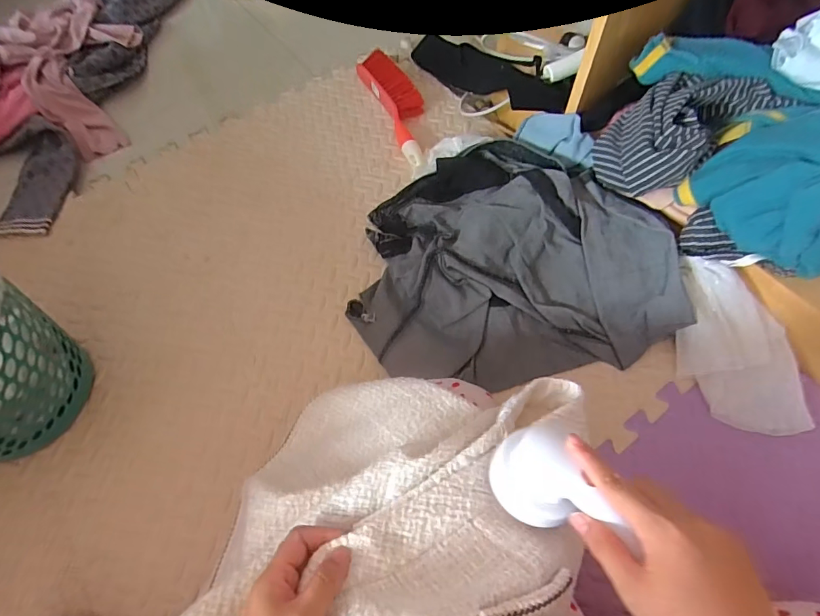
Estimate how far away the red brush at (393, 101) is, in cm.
88.4
